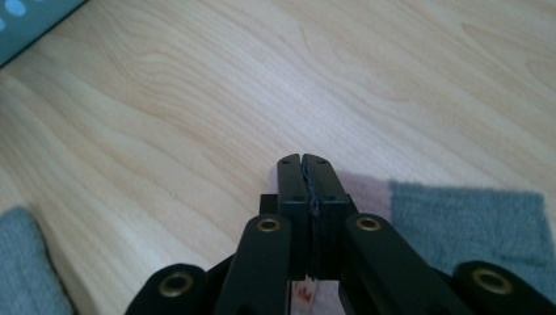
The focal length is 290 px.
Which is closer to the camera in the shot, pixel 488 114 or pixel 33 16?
pixel 488 114

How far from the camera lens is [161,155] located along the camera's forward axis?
0.154 m

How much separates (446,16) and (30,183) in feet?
0.836

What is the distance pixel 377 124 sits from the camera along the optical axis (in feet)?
0.488

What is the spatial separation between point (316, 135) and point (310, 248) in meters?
0.082

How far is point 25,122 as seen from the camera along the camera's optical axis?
0.168 meters

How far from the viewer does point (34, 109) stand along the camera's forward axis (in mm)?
171

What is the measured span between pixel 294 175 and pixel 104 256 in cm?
11.1

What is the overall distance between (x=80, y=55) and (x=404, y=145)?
203 mm

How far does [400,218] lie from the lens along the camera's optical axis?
13.2 centimetres

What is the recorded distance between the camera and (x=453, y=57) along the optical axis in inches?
6.21

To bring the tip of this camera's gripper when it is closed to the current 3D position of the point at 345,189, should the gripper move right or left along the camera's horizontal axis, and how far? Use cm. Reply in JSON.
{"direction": "right", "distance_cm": 2.4}

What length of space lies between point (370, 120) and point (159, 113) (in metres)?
0.117

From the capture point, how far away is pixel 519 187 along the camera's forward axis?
5.20 inches

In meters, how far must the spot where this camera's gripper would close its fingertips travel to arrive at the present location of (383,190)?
0.050

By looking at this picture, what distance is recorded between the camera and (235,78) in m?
0.166

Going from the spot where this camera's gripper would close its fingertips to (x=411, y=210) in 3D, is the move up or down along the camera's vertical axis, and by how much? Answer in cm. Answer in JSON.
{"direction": "down", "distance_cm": 1.8}

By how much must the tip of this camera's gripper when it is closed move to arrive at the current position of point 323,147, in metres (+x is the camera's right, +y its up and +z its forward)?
(0.015, 0.011, 0.035)

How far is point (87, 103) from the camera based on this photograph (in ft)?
0.555

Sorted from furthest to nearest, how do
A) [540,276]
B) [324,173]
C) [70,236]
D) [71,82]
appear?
1. [71,82]
2. [70,236]
3. [540,276]
4. [324,173]

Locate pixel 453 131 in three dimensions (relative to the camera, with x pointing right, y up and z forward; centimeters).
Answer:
(8.9, 1.3, 14.4)

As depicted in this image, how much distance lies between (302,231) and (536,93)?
155mm

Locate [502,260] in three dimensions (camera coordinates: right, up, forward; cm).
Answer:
(8.9, -4.1, 11.1)

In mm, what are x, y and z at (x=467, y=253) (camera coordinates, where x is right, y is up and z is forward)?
(71, -36, 105)

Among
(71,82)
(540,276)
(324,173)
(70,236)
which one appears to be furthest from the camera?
(71,82)

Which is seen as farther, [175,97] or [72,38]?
[72,38]

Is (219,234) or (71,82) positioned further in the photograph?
(71,82)
